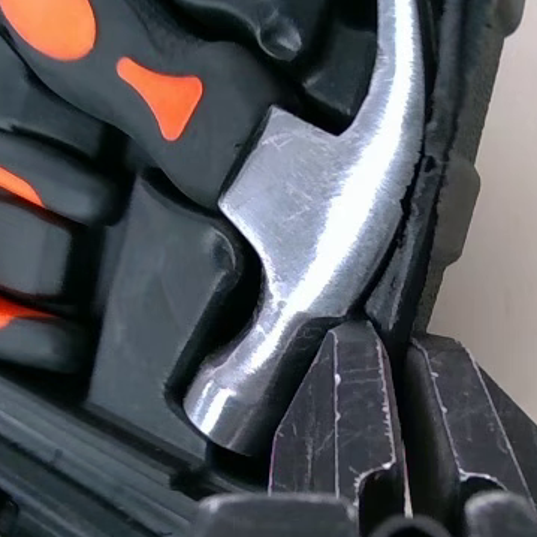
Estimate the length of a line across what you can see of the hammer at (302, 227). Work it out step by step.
Physical size ≈ 8.0 cm
Endpoints: (192, 422), (419, 22)
Apparent size = √((419 − 192)² + (422 − 22)²) = 460 px
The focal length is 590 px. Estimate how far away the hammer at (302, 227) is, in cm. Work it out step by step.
Depth = focal length × physical size ÷ apparent size = 590 × 8.0 ÷ 460 = 10.3 cm
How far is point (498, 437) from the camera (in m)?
0.069
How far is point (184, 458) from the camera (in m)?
0.114
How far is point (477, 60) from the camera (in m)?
0.093
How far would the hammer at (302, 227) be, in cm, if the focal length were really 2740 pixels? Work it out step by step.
Depth = focal length × physical size ÷ apparent size = 2740 × 8.0 ÷ 460 = 47.7 cm
